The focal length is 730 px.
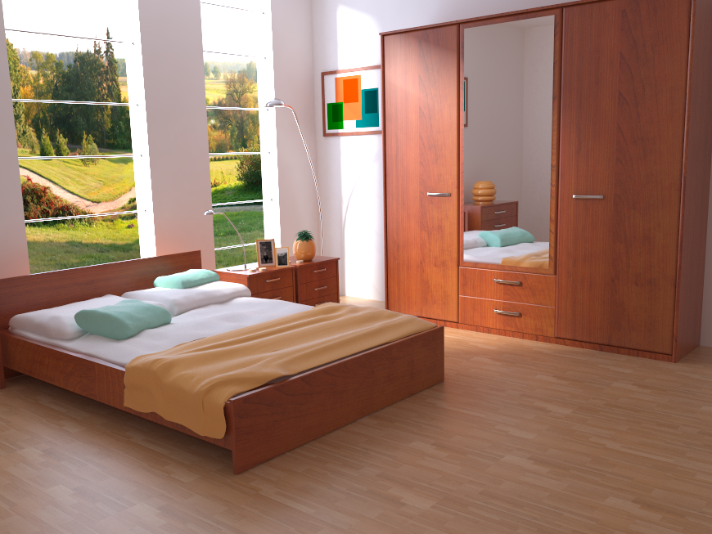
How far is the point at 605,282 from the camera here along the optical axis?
13.8ft

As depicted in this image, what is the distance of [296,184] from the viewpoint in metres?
5.98

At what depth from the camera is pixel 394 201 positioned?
5110 mm

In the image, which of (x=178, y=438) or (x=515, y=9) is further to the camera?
(x=515, y=9)

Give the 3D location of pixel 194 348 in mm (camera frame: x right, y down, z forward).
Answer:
(-732, 371, 3266)

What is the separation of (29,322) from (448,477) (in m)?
2.40

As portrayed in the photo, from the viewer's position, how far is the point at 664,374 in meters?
3.83

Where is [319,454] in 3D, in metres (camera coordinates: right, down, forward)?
(-0.15, 0.75, 2.89)

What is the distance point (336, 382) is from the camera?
3121mm

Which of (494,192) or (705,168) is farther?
(494,192)

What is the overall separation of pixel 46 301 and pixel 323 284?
1.93 meters

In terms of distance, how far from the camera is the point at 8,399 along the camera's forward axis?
143 inches

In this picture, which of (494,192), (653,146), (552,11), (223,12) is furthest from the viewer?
(223,12)

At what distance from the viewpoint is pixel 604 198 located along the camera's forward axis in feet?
13.6

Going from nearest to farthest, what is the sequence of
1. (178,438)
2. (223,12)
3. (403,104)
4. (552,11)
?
(178,438) → (552,11) → (403,104) → (223,12)

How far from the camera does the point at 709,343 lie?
14.2 ft

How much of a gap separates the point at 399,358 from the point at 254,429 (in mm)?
942

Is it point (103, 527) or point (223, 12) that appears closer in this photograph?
point (103, 527)

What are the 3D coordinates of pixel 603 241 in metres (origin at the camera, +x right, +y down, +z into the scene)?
(1.42, -0.14, 4.19)

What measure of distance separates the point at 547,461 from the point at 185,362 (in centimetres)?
152

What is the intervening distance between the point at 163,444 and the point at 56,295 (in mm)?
1588

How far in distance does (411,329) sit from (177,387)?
1.24 meters

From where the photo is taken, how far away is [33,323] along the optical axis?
3.77 m
